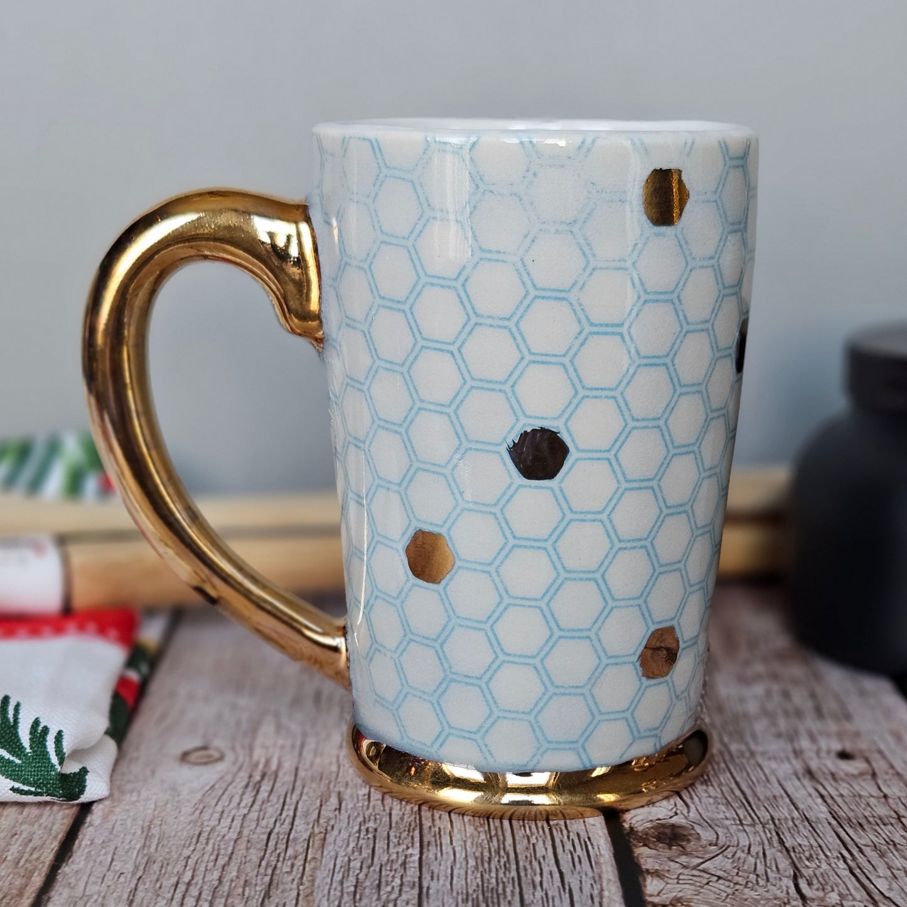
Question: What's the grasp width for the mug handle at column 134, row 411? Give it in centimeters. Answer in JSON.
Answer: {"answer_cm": 4.9}

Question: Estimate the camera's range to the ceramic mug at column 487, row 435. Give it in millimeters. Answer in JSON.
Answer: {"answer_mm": 327}

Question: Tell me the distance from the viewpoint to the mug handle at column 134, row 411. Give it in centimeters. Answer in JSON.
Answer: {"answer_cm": 35.6}

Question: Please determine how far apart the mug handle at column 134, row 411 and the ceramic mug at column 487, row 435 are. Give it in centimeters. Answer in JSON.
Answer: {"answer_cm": 7.9}

